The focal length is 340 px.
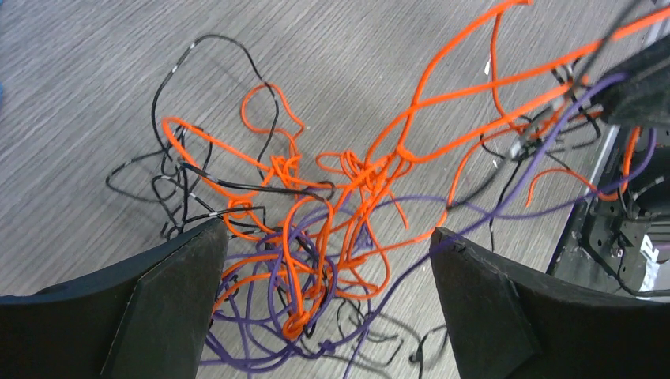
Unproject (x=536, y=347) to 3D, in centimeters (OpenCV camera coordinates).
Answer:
(4.2, 3.3, 7.1)

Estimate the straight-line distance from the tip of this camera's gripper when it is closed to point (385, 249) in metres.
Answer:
0.086

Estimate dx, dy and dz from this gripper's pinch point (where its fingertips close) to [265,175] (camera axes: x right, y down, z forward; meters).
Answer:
(-0.039, -0.027, 0.056)

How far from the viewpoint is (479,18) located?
0.292m

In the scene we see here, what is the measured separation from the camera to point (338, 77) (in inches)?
9.18

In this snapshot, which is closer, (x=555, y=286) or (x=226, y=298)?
(x=555, y=286)

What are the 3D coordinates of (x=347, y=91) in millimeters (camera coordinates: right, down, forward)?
(8, -68, 234)

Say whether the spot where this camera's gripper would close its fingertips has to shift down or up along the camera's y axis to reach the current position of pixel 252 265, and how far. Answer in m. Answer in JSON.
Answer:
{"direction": "down", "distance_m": 0.025}

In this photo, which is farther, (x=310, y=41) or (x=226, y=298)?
(x=310, y=41)

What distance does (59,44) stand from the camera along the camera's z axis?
0.563 ft

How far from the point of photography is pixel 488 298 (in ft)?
0.302

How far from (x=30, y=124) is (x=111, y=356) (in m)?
0.151

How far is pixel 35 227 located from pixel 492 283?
0.196m

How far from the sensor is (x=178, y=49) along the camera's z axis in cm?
19.4

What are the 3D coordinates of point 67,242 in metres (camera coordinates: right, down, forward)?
(-0.130, 0.025, 0.164)

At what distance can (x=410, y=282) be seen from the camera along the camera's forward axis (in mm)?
237

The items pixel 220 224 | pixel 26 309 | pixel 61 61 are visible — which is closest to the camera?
pixel 26 309

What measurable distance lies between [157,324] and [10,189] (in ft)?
0.425

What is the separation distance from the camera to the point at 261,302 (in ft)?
0.643

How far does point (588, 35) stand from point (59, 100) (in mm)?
464

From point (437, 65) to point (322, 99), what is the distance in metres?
0.107

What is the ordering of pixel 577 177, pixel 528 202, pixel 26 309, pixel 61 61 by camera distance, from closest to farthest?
pixel 26 309 < pixel 61 61 < pixel 528 202 < pixel 577 177

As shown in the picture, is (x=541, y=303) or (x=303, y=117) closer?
(x=541, y=303)

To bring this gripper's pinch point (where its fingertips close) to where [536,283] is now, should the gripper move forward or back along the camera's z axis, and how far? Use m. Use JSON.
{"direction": "back", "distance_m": 0.068}

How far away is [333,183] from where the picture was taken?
0.222 m

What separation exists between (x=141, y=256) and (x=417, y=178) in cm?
19.1

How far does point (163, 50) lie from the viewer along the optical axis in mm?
191
